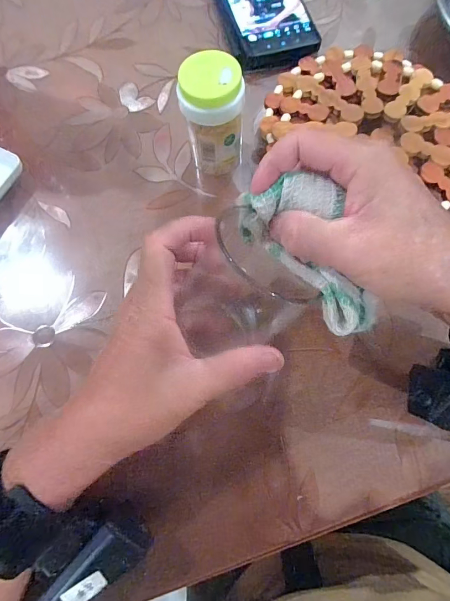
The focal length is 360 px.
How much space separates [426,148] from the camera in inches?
10.94

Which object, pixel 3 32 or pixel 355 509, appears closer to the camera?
pixel 355 509

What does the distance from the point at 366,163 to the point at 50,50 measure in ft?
1.226

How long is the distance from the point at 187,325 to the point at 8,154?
0.728 ft

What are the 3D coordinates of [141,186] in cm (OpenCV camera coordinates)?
(-7.4, -10.1, 31.5)

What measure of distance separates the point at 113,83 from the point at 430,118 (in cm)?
29.1

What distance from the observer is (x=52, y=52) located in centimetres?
36.8

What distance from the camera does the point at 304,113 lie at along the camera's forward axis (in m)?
0.292

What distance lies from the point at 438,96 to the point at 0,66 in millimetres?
419

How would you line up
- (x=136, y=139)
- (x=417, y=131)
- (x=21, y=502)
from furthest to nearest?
(x=136, y=139)
(x=417, y=131)
(x=21, y=502)

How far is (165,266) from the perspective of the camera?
19.1cm

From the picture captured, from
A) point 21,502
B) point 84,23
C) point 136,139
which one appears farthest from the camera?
point 84,23

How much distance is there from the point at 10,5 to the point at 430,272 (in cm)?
51.2

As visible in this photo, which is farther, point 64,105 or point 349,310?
point 64,105

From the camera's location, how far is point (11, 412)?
0.259 metres

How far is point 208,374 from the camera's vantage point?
19.3 centimetres

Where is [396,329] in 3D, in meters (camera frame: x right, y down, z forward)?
(0.127, 0.021, 0.265)

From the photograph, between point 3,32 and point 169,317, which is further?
point 3,32

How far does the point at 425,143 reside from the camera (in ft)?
0.916

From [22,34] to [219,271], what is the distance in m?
0.359

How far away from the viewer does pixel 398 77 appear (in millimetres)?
300

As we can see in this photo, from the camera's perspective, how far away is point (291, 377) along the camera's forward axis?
0.256 metres

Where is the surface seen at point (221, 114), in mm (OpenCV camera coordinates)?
(-2, -131, 252)
